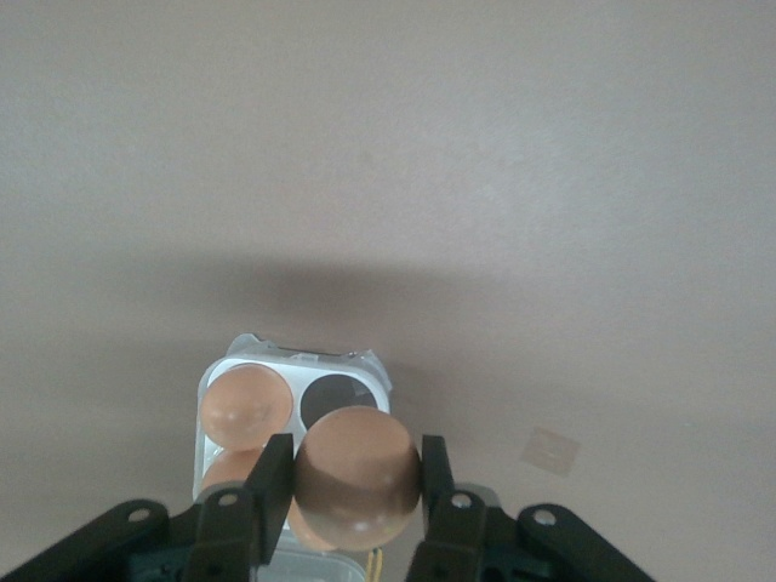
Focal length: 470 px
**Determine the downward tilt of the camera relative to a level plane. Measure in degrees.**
82

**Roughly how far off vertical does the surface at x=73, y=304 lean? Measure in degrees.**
90

